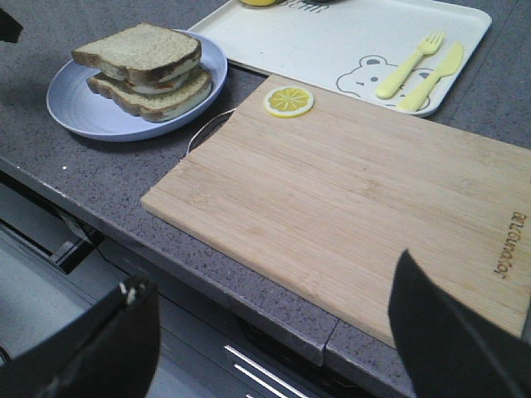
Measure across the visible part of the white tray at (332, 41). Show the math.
Real span ≈ 37.8 cm
Opposite edges: (211, 14), (464, 65)
Apparent span = √((464 − 211)² + (65 − 14)²) = 258 px
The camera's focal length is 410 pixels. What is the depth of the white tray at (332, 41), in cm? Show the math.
Depth = focal length × real span ÷ apparent span = 410 × 37.8 ÷ 258 = 60.1 cm
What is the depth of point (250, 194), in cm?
39.0
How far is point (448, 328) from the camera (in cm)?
8.2
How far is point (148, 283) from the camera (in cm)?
10.9
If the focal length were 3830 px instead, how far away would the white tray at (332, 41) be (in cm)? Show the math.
Depth = focal length × real span ÷ apparent span = 3830 × 37.8 ÷ 258 = 561.1 cm
